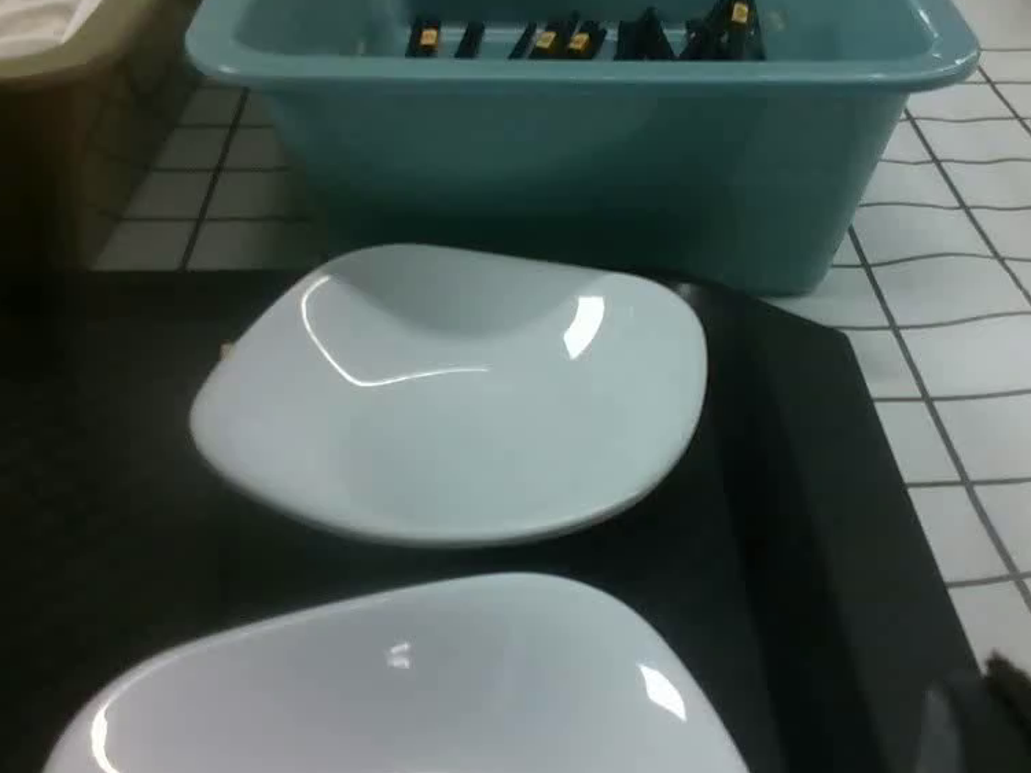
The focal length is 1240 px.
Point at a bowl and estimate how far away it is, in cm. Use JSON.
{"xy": [439, 743], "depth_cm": 26.1}
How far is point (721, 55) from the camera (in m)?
0.548
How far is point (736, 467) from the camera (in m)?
0.333
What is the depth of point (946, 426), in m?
0.363
